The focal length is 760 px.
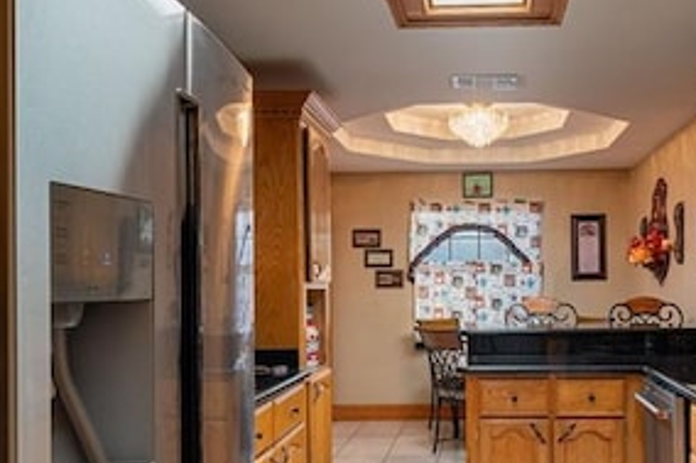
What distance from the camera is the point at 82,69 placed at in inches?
44.6

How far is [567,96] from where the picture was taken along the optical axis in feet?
13.6

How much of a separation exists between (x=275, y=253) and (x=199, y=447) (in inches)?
99.7

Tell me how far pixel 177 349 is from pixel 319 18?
1.95m

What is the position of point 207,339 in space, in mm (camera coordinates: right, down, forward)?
(-257, 208, 1513)

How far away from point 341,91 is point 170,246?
2.89 m

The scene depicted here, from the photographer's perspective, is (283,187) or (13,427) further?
(283,187)

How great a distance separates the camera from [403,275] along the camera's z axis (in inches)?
287

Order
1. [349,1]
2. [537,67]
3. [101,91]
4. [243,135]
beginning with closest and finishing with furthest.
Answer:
[101,91] < [243,135] < [349,1] < [537,67]

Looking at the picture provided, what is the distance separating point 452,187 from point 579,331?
3.55 meters

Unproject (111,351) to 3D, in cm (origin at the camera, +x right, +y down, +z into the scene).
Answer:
(-37, 20, 130)

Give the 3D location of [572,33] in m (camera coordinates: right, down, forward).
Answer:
(0.93, -0.81, 3.08)

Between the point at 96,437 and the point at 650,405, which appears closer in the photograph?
the point at 96,437

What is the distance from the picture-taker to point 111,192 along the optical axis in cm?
120

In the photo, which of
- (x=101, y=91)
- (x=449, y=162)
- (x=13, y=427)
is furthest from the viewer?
(x=449, y=162)

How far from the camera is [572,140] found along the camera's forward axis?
6.27m

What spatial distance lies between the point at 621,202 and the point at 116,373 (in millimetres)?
6438

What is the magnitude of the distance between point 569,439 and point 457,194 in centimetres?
396

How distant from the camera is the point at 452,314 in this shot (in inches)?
284

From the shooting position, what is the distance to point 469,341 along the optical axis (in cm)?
392

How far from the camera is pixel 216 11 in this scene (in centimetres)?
302

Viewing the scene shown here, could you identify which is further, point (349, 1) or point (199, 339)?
point (349, 1)

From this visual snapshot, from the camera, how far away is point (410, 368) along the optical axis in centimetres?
722
